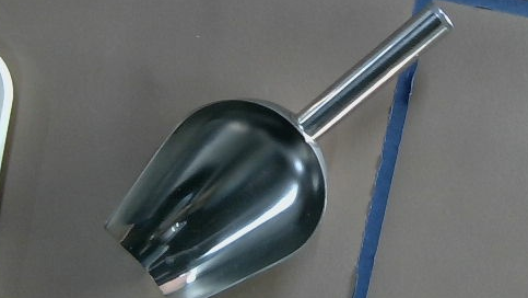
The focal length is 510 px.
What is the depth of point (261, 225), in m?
0.293
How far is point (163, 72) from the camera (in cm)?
32.0
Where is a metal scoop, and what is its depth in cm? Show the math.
Location: (226, 199)
Edge pixels: (145, 268), (440, 10)
Size in pixels = sqrt((440 - 145)^2 + (268 - 10)^2) = 392 px
True size: about 23.2 cm
Depth = focal length * true size / size in pixels = 510 * 23.2 / 392 = 30.2 cm
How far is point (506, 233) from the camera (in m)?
0.312
